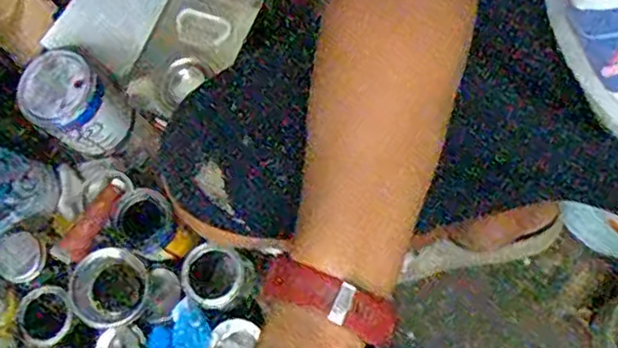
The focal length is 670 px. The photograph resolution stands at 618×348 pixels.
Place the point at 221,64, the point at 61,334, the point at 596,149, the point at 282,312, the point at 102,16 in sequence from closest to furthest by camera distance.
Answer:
the point at 282,312 → the point at 596,149 → the point at 221,64 → the point at 61,334 → the point at 102,16

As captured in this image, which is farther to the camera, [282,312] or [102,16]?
[102,16]

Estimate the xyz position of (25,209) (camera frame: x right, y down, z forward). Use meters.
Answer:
(-0.363, 0.045, 0.853)

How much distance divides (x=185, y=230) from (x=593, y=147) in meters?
0.48

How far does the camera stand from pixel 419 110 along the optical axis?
1.305ft

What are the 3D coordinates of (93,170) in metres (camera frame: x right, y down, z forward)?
(-0.298, -0.005, 0.921)

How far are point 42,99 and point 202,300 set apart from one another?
1.072ft

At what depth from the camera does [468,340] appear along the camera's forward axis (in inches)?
32.44

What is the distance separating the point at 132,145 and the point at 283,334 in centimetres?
64.5

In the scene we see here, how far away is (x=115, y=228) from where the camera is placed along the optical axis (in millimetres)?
795

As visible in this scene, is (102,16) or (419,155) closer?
(419,155)

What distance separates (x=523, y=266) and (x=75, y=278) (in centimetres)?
54.7

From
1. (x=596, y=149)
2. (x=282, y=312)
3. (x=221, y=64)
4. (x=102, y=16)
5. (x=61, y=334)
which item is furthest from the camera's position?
(x=102, y=16)

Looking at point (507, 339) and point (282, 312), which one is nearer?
point (282, 312)

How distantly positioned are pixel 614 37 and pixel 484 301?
53.3cm

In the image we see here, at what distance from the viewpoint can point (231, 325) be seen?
792 millimetres

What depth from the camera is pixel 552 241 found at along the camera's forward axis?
824 millimetres

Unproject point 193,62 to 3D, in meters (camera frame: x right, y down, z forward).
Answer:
(-0.122, -0.118, 0.701)

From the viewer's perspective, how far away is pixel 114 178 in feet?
2.83

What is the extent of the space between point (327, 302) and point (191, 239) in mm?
483

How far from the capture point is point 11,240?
2.687 feet

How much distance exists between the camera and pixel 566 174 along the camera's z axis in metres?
0.55

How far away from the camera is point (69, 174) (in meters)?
0.89
